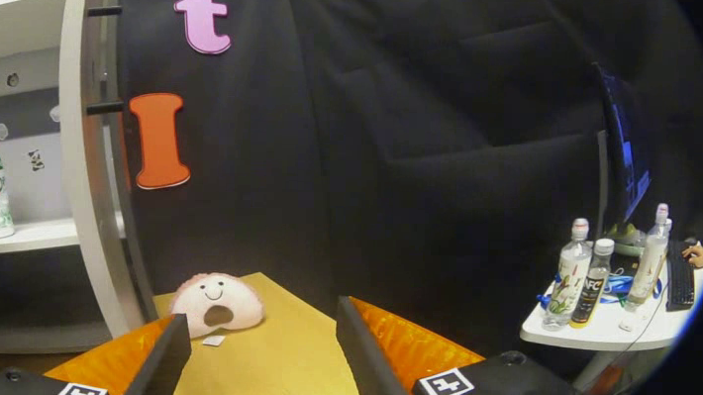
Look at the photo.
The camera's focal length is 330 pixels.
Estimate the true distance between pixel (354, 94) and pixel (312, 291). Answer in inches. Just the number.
32.1
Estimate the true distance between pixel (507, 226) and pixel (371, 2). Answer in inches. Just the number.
33.7
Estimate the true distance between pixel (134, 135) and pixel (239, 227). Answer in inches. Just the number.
18.3
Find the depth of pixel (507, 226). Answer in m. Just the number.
0.769
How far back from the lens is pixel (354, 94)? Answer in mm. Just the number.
977
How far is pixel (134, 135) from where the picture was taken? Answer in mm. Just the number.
714
